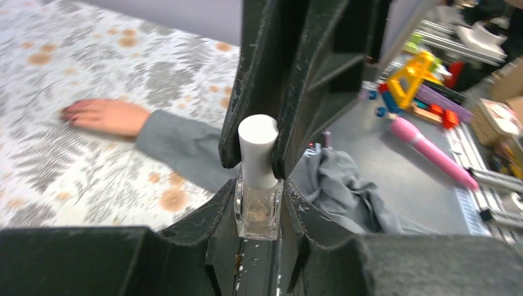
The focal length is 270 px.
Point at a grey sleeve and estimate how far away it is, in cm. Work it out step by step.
Location: (177, 140)
Opposite edges: (177, 173), (205, 124)
Size in pixels = sqrt((205 - 177)^2 + (173 - 124)^2) = 56 px
Actual size ≈ 9.9 cm
Distance = focal length * actual size / size in pixels = 270 * 9.9 / 56 = 47.7 cm
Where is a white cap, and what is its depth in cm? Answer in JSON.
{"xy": [256, 129], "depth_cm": 9.7}
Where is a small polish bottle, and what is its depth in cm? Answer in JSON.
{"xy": [258, 194], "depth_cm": 11.6}
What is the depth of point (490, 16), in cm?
109.9
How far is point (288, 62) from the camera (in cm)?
12.6
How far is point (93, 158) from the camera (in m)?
0.448
